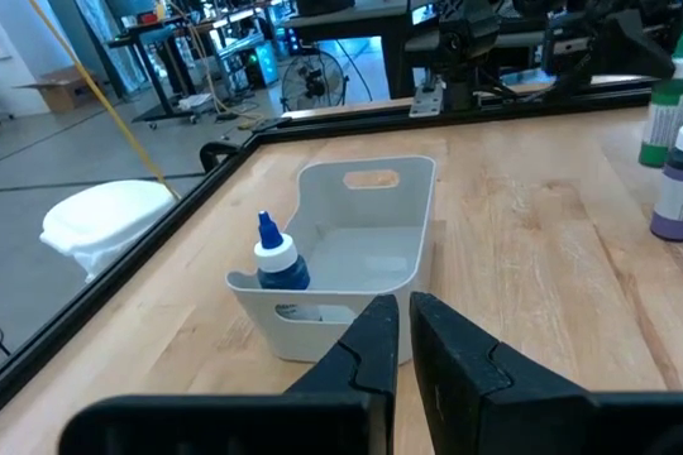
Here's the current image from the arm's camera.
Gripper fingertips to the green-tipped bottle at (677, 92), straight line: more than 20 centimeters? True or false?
True
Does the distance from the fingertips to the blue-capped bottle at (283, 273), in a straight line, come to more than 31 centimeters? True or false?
False
